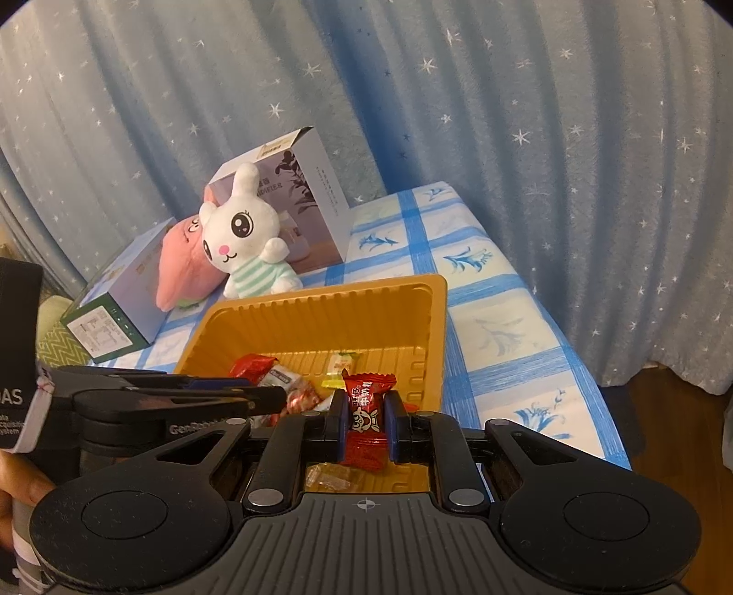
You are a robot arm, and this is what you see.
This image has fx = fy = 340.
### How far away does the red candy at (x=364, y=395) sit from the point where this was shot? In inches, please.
5.3 inches

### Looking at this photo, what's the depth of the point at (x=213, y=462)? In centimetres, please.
6.7 centimetres

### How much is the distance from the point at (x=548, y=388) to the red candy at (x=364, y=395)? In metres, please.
0.189 metres

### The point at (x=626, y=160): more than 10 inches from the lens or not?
yes

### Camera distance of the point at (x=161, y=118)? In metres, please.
0.551 metres

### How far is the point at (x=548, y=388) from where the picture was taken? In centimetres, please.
24.8 centimetres

